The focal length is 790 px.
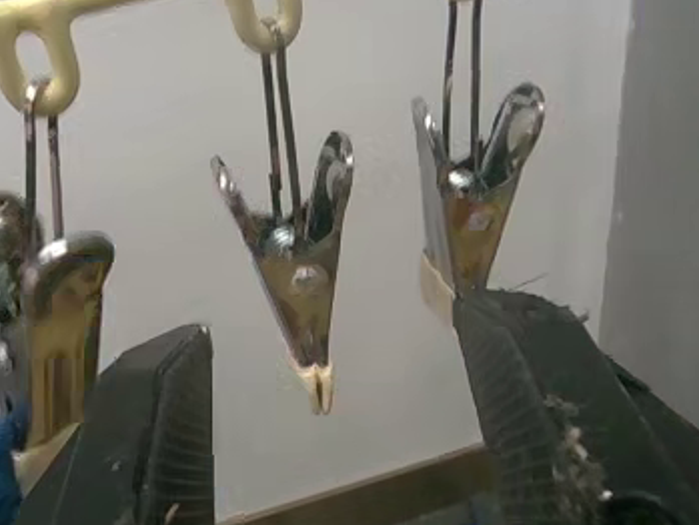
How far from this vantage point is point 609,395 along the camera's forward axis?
0.076 metres

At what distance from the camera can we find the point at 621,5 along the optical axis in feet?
2.649

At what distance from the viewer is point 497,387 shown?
8.8cm

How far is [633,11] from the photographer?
0.810 metres

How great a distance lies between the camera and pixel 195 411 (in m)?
0.088

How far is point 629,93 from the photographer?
0.846 metres

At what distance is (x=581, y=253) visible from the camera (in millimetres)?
931

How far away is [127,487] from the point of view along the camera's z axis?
68 millimetres

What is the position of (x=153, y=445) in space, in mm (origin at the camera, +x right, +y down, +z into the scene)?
(-18, 17, 74)

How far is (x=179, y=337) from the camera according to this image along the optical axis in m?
0.098
